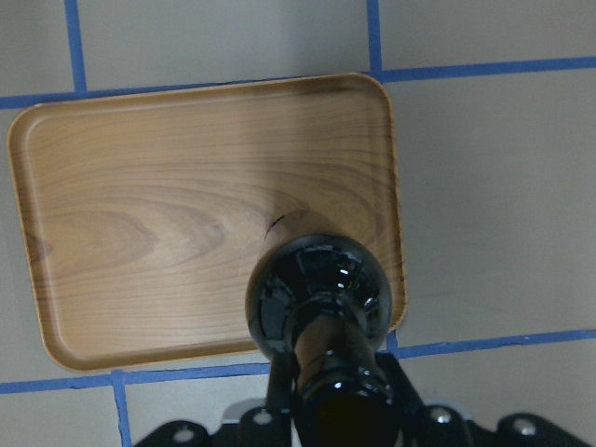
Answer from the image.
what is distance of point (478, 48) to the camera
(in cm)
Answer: about 36.2 cm
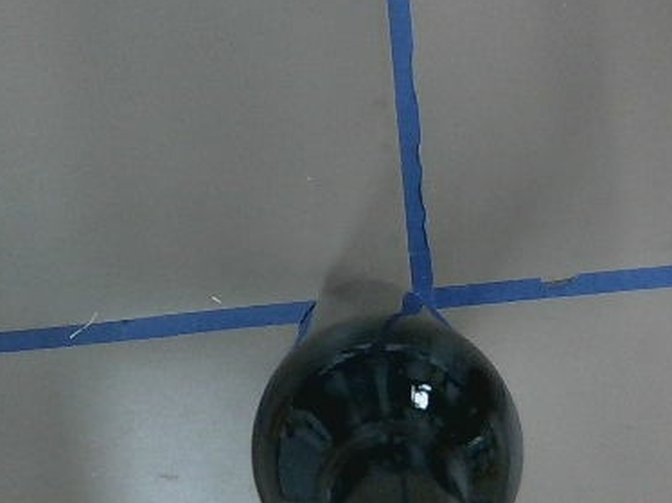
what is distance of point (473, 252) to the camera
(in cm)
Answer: about 38.2 cm
